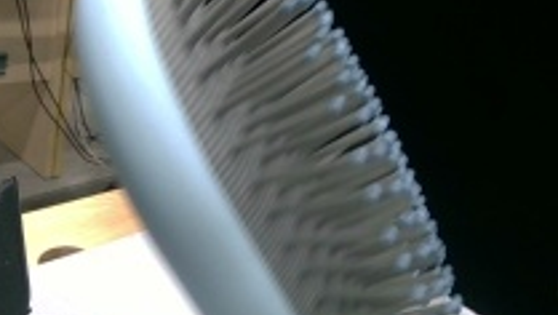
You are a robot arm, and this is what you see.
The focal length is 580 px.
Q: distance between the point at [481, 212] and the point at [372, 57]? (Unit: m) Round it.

0.4 m

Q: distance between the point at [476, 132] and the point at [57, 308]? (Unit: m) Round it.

1.0 m

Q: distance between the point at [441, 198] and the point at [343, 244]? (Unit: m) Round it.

1.3 m

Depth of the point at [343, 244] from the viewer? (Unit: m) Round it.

0.1 m

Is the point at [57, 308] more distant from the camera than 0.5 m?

no

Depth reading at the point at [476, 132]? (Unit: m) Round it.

1.3 m

